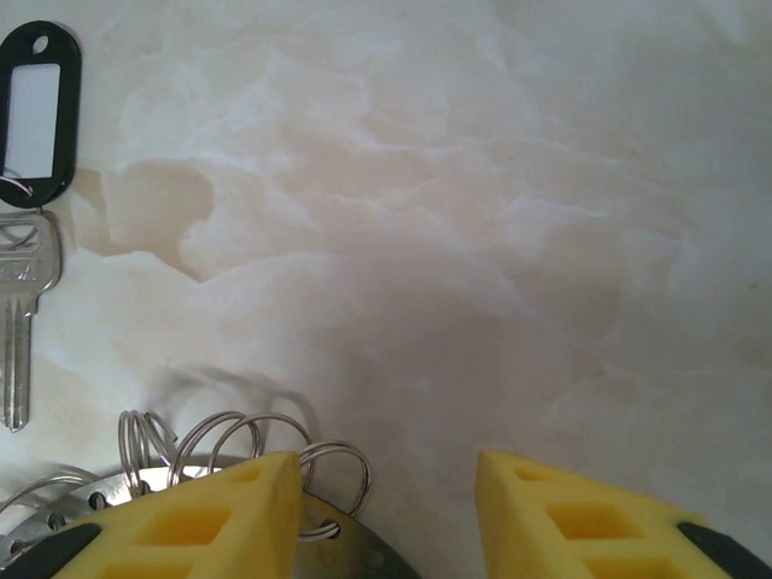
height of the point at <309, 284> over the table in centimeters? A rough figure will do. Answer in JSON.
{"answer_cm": 0}

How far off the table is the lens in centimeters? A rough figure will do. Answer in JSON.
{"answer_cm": 11}

